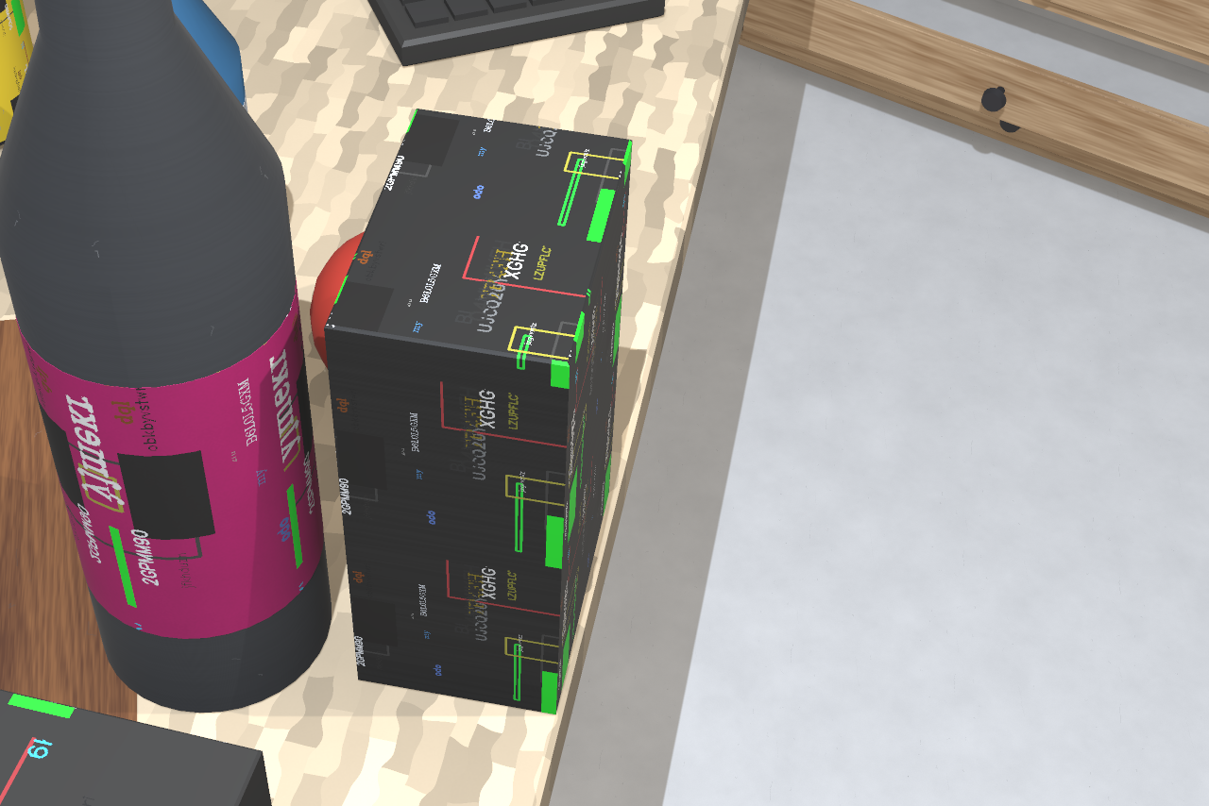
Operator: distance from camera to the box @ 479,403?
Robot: approximately 19.2 in
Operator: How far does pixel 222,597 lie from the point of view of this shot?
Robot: approximately 21.4 in
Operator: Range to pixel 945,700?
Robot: approximately 65.1 in
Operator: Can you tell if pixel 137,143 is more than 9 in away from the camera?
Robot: yes
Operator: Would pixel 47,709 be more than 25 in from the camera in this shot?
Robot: no
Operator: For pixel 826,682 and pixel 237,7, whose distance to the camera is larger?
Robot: pixel 826,682
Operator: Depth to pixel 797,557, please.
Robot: approximately 69.4 in
